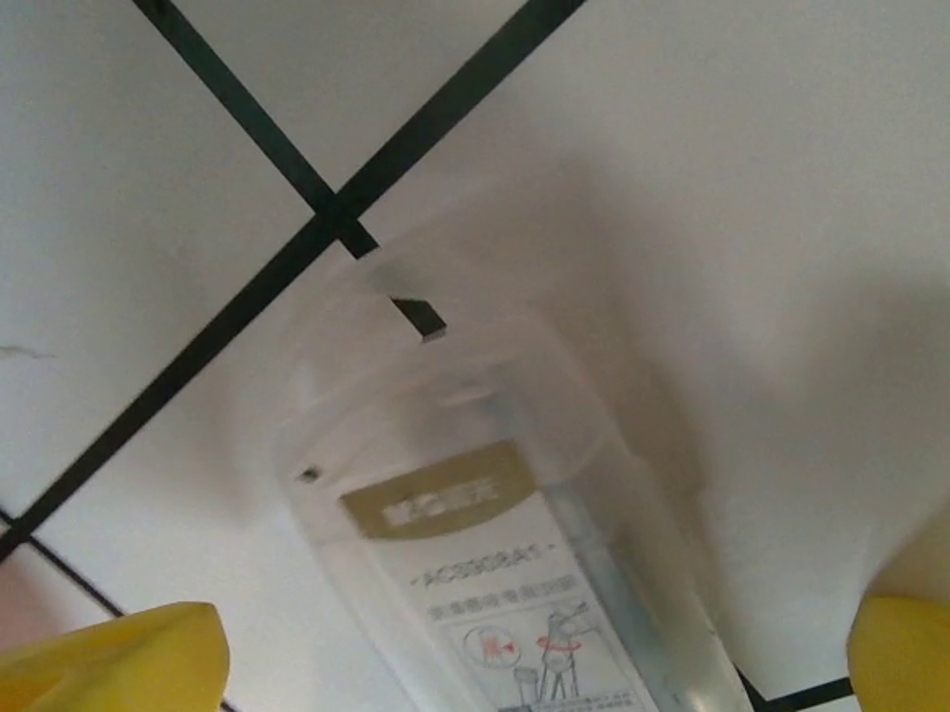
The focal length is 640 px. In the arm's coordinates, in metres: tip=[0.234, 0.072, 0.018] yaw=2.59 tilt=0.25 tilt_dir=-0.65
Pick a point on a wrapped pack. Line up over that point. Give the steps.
Wrapped pack: at (488, 569)
Spot straight below the gripper: (534, 633)
Error right in the image ≈ -0.004 m
Error up in the image ≈ 0.016 m
Image right, in the arm's axes = (cos(yaw), sin(yaw)) = (cos(2.59), sin(2.59)) = (-0.852, 0.524)
Image up, in the arm's axes = (-sin(yaw), cos(yaw)) = (-0.524, -0.852)
Move = error right · image right + error up · image up = -0.004 · (-0.852, 0.524) + 0.016 · (-0.524, -0.852) = (-0.005, -0.016) m
Goal = tip + move = (0.234, 0.072) + (-0.005, -0.016) = (0.229, 0.056) m
Distance to move = √((-0.005)² + (-0.016)²) = 0.017 m
Lined up to begin with (within 0.02 m)? 0.017 < 0.02, so yes
